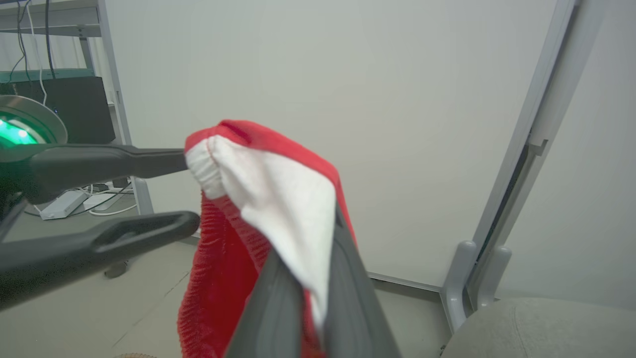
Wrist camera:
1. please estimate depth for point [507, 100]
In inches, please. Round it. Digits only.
18
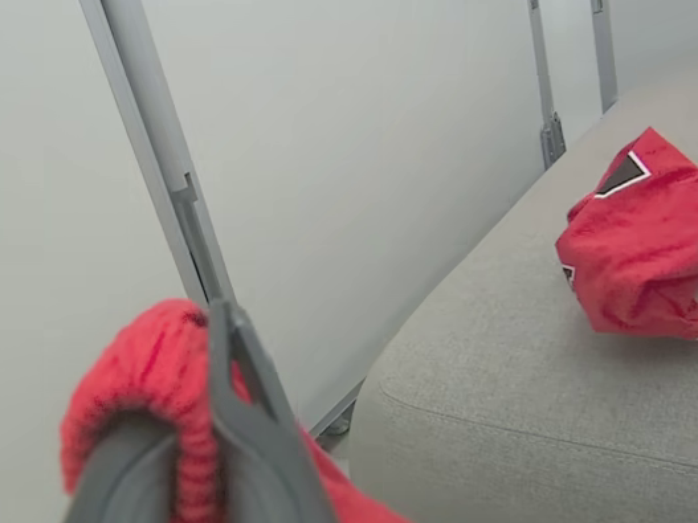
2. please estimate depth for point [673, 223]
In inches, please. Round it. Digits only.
17
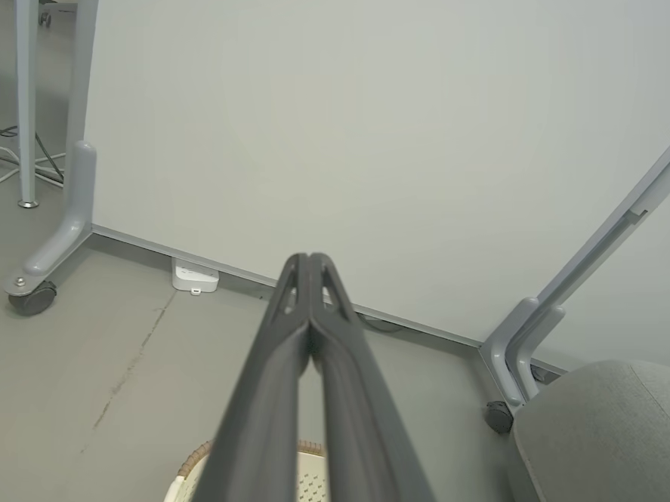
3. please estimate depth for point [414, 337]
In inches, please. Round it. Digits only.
37
